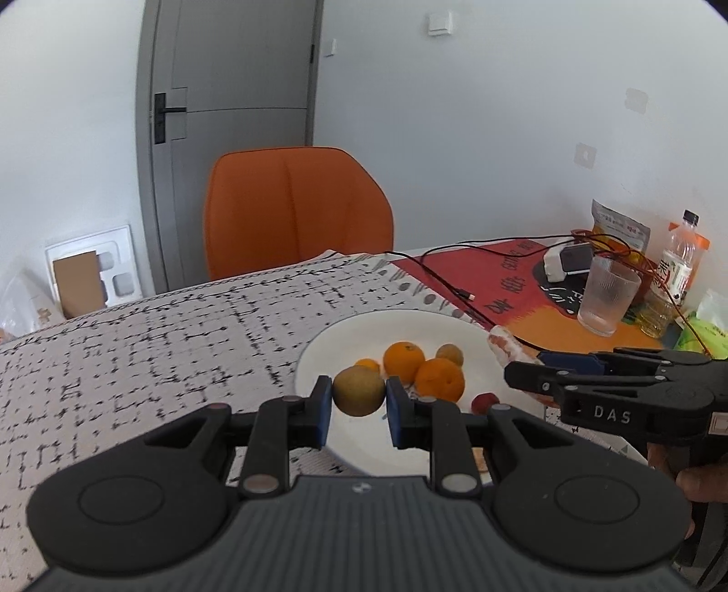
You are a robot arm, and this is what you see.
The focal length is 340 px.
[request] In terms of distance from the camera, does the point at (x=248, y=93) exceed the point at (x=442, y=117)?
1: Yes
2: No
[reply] 1: Yes
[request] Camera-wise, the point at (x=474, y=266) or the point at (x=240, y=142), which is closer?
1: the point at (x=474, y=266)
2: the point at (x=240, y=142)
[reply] 1: the point at (x=474, y=266)
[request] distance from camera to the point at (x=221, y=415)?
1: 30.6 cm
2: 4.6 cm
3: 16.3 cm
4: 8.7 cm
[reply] 4: 8.7 cm
